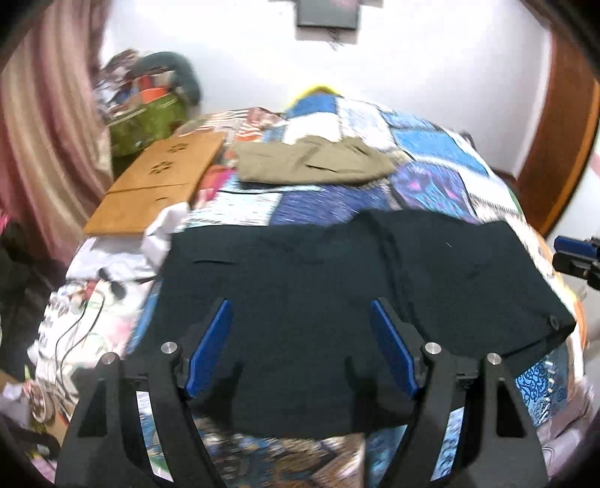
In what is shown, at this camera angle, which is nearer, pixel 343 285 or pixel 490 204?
pixel 343 285

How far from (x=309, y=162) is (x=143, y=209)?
0.414 metres

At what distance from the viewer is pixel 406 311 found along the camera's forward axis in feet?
0.591

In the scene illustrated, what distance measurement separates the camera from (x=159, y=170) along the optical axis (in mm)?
580

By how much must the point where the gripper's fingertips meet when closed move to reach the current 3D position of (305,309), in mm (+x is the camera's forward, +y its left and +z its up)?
(72, -4, -26)

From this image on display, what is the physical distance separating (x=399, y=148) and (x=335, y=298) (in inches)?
20.64

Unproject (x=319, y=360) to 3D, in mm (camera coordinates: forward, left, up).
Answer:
(162, -14, -91)

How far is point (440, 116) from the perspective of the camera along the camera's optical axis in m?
1.407

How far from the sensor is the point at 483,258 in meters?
0.210

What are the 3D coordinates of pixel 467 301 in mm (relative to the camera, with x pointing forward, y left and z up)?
(171, -157, -56)

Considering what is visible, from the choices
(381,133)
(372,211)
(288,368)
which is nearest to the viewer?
(288,368)

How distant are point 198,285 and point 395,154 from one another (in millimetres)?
524

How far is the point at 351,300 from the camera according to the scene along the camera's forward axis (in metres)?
0.206

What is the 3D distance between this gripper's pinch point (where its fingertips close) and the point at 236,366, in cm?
8.6

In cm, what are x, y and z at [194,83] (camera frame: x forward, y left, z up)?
(120.8, 75.6, 112.3)

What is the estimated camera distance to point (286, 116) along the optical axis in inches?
30.82

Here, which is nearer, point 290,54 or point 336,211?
point 336,211

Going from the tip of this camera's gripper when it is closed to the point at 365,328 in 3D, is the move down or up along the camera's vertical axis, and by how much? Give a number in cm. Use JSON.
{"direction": "down", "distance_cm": 3.7}

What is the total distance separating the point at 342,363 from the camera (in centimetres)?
15.7

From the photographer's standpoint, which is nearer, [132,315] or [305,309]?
[305,309]

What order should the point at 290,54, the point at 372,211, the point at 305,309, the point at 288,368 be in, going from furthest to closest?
1. the point at 290,54
2. the point at 372,211
3. the point at 305,309
4. the point at 288,368

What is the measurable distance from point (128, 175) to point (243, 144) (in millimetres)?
434

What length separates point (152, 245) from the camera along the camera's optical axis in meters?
0.374

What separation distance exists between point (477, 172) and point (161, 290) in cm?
71.9

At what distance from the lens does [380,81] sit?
50.31 inches

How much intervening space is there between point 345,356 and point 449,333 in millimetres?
90

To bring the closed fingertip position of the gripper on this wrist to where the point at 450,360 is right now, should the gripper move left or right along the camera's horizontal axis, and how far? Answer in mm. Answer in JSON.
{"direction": "right", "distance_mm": 53}
